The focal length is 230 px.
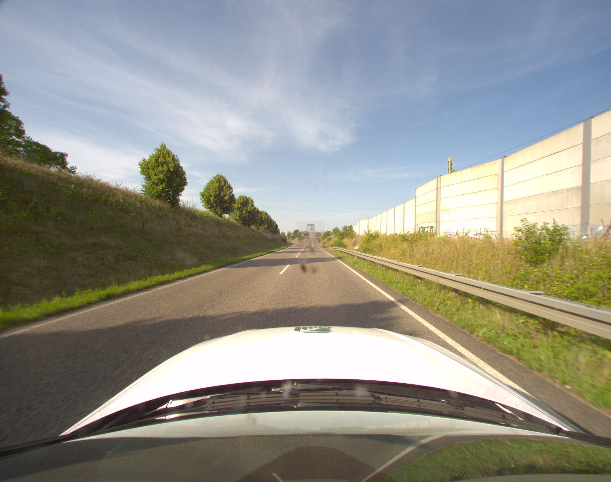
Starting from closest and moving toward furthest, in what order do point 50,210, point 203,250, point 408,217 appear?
point 50,210, point 203,250, point 408,217

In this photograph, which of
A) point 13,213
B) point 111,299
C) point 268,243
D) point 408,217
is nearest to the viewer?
point 111,299

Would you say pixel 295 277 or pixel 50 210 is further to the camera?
pixel 50 210

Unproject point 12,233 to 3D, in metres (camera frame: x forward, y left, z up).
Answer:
(8.50, 11.05, 0.21)

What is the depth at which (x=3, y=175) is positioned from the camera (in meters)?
10.9

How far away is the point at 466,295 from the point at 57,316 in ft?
29.7

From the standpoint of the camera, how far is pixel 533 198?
1345cm

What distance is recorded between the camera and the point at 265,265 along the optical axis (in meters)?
14.5

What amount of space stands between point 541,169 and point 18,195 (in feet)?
86.7

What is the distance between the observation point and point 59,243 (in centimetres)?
953

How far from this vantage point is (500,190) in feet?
52.0

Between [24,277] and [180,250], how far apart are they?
378 inches

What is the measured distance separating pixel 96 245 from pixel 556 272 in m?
17.1

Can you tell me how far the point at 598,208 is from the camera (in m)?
10.2

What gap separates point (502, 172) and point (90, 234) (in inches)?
983

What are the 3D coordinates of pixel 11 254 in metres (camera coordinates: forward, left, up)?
(7.73, 10.08, -0.51)

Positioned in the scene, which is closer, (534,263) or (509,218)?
(534,263)

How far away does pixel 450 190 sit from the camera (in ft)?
64.0

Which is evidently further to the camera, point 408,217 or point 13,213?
point 408,217

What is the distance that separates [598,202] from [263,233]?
62950mm

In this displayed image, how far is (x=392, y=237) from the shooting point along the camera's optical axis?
2197 centimetres

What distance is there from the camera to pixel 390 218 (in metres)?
42.8

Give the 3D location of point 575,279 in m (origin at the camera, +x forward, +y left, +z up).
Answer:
(5.51, -6.40, -0.94)
